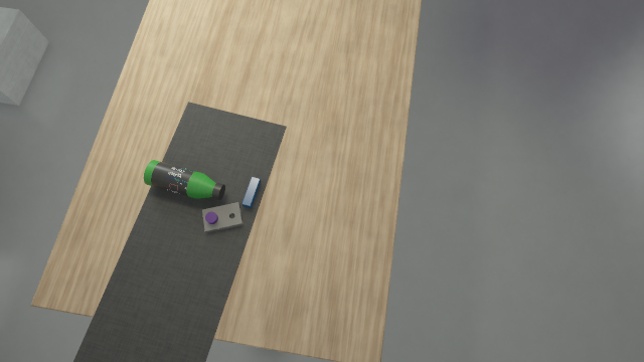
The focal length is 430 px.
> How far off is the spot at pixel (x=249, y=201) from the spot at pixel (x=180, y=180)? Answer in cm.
12.9
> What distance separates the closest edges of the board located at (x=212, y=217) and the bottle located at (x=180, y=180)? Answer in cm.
1.1
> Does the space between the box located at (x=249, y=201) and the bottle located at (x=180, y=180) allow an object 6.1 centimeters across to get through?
no
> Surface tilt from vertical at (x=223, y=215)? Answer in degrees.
88
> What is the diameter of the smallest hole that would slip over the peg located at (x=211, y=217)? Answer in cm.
2.1
